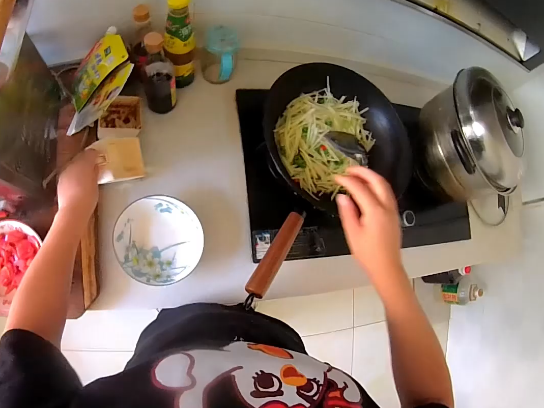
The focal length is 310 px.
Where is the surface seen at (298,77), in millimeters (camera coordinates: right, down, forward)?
(68, -273, 645)

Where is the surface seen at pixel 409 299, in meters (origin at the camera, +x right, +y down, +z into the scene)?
(0.179, 0.111, 0.353)

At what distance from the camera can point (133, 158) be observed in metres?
0.567

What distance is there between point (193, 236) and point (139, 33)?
16.54 inches

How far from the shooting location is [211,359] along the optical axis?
0.745 feet

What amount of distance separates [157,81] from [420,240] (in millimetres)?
842

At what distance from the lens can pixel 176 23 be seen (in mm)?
483

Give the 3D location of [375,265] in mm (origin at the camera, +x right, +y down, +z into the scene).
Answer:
(129, 71, 363)

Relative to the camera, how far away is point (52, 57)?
0.544m

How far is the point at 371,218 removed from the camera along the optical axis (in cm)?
36.7

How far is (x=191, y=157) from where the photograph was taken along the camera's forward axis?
663mm

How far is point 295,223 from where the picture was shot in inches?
19.94

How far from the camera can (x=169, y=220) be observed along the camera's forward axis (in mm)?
614

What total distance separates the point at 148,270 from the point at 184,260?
0.252 feet

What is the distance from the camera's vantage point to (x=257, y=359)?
242 millimetres
